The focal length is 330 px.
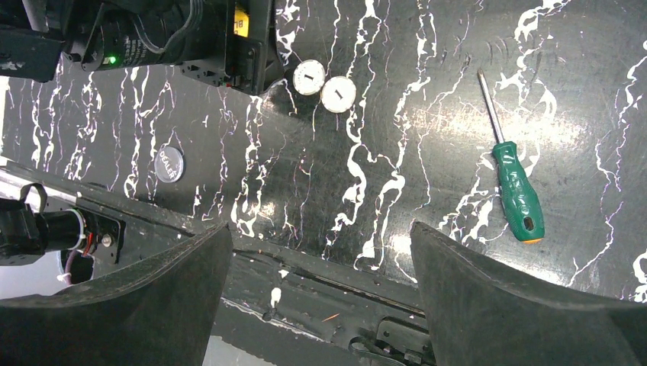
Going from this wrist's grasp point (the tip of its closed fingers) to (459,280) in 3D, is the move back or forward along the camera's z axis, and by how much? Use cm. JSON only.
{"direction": "back", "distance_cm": 5.5}

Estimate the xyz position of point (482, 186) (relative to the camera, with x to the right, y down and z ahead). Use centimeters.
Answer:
(14.8, 0.0, 30.8)

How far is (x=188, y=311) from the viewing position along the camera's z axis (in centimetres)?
10.1

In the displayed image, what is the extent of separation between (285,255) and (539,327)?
35.0 centimetres

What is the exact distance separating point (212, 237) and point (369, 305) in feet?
0.893

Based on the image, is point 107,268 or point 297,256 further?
point 107,268

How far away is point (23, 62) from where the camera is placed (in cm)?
18.6

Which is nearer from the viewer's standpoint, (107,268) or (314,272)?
(314,272)

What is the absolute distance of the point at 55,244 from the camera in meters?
0.486

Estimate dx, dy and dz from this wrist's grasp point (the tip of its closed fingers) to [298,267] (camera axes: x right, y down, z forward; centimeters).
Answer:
(-2.8, 7.6, 23.9)

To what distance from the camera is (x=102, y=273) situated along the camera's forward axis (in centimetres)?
52.4

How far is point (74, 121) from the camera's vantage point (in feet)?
1.801

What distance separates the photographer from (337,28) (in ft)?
1.188

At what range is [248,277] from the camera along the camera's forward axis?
1.370ft

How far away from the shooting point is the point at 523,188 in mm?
274

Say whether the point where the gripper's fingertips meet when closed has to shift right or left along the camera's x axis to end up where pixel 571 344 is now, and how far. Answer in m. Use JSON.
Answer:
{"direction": "right", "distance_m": 0.043}

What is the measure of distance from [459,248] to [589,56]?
0.277 meters

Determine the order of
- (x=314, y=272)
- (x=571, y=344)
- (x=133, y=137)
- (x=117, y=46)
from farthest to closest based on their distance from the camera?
(x=133, y=137), (x=314, y=272), (x=117, y=46), (x=571, y=344)

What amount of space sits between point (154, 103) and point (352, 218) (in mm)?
337

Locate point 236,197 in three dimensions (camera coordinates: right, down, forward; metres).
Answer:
(-0.110, 0.014, 0.419)

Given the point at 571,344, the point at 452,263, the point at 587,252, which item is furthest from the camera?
the point at 587,252

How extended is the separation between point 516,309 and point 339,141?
1.004ft

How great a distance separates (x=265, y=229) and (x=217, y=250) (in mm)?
278

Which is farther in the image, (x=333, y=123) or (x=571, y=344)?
(x=333, y=123)

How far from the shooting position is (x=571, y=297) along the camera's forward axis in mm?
64

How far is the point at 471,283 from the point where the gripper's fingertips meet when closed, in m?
0.075

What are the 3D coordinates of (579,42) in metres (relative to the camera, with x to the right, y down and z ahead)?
(0.216, -0.122, 0.277)
